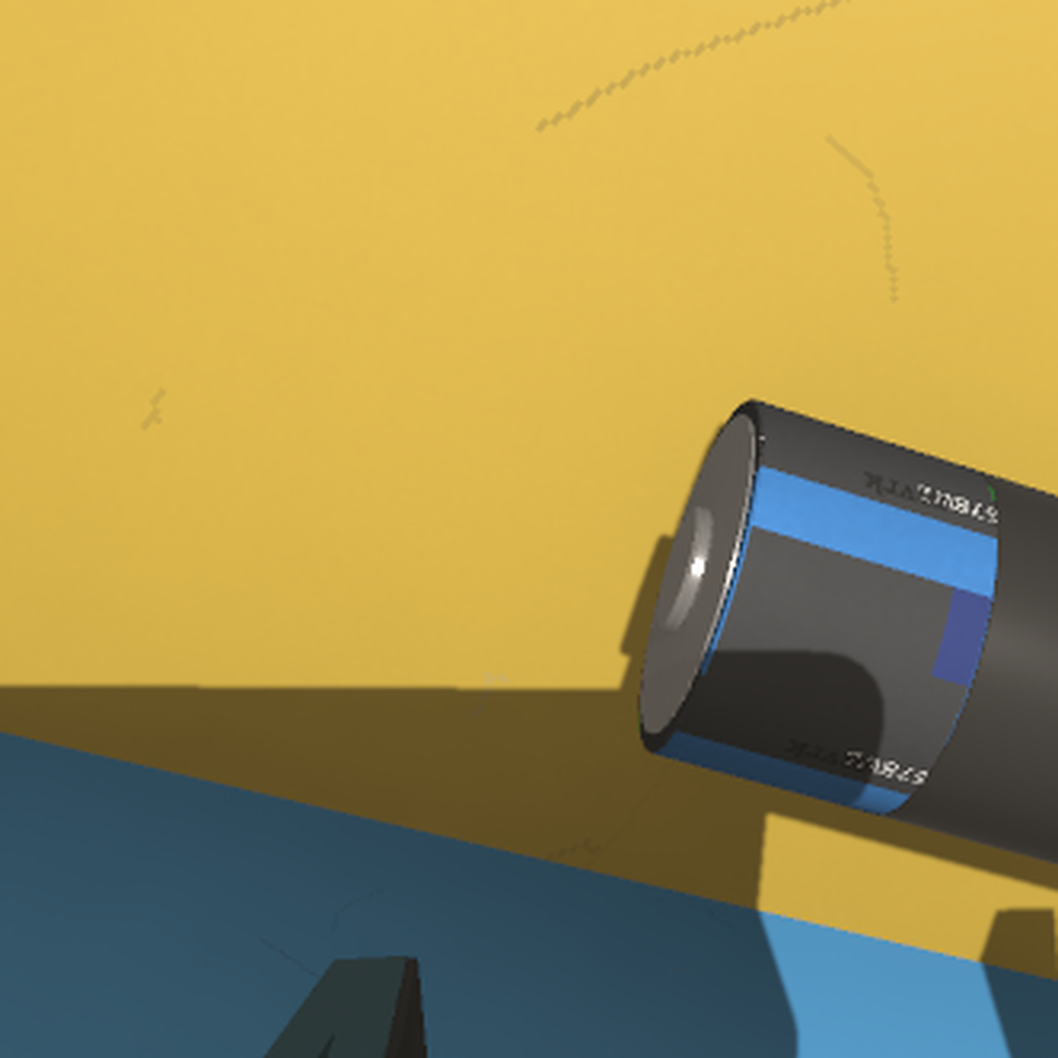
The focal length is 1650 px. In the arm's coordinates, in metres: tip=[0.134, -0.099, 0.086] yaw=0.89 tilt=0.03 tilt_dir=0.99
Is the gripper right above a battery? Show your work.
Battery: pixel (1027, 673)
Where the gripper would land: (805, 795)
Offset right in the image: about 0.014 m
Offset up in the image: about 0.013 m
Image right, in the arm's axes = (cos(yaw), sin(yaw)) = (cos(0.89), sin(0.89)) = (0.629, 0.777)
Image up, in the arm's axes = (-sin(yaw), cos(yaw)) = (-0.777, 0.629)
Move = offset right * image right + offset up * image up = 0.014 * (0.629, 0.777) + 0.013 * (-0.777, 0.629) = (-0.001, 0.019) m
Goal = tip + move = (0.134, -0.099) + (-0.001, 0.019) = (0.133, -0.080) m
Length of the move = sqrt((-0.001)^2 + 0.019^2) = 0.019 m
Lined up (within 0.02 m)? 0.019 < 0.02, so yes
